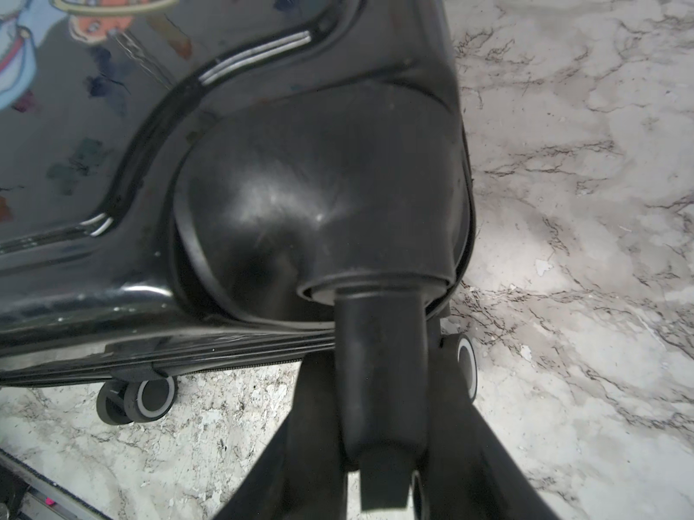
**Question:** Roughly how far is the spot at pixel (x=298, y=51) from the spot at pixel (x=624, y=216) in the actual scene, in inches?
**Answer:** 13.0 in

**Question:** Roughly how far is the spot at pixel (x=277, y=395) from the spot at pixel (x=678, y=175) in the actual scene, in inches?
**Answer:** 17.6 in

**Question:** Roughly how far is the spot at pixel (x=368, y=457) from the spot at pixel (x=623, y=50) in the actual scene, in inches?
**Answer:** 16.7 in

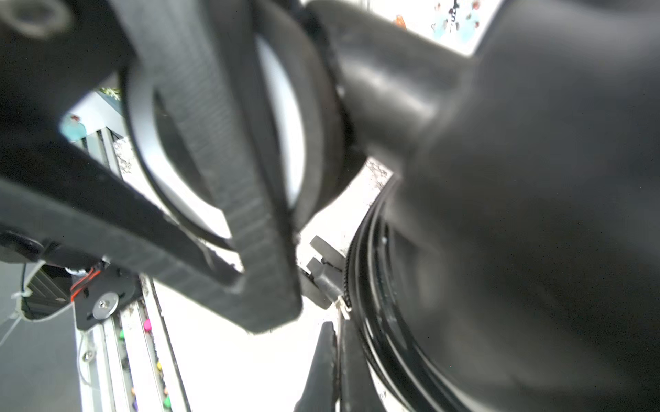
**Question:** Roughly how far is the spot at pixel (x=169, y=384) from the spot at pixel (x=203, y=380) in the actual scene, in inches?
**Answer:** 1.5 in

**Question:** Roughly how far is the spot at pixel (x=159, y=311) from the spot at pixel (x=347, y=323) in the actual scene, in inches?
**Answer:** 12.3 in

**Question:** Roughly how far is the spot at pixel (x=335, y=194) from the spot at pixel (x=237, y=373) in the actual scene, in inches?
**Answer:** 10.4 in

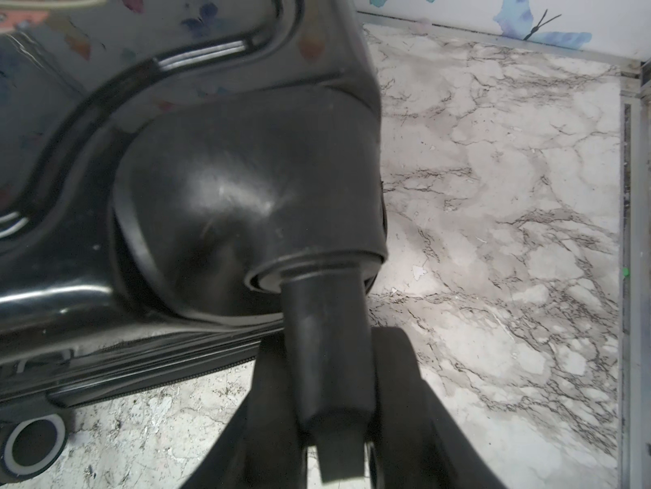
**Question:** Roughly how far is the spot at pixel (x=259, y=31) from the spot at pixel (x=430, y=204) in the actual scene, in inches?
**Answer:** 11.5 in

**Question:** Roughly how far is the spot at pixel (x=69, y=305) from the spot at pixel (x=604, y=416) in the actual scene, in inches?
**Answer:** 16.3 in

**Question:** Roughly how far is the spot at pixel (x=475, y=126) from the spot at pixel (x=489, y=472) in the actual scene, in inches?
**Answer:** 14.8 in

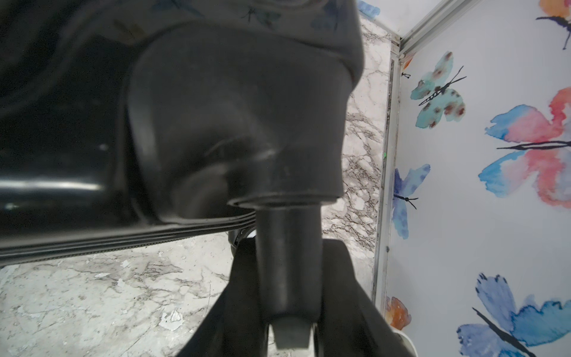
**Question:** Roughly how far is the spot at pixel (x=83, y=276) from the spot at pixel (x=404, y=166) in the actual scene, in inches?
**Answer:** 20.6 in

**Question:** Roughly how far is the spot at pixel (x=480, y=119) from the spot at pixel (x=219, y=247) in the actual scene, in inches?
**Answer:** 17.2 in

**Question:** Roughly how far is the spot at pixel (x=382, y=18) from the spot at pixel (x=56, y=316) in the actual scene, in inches?
**Answer:** 27.2 in

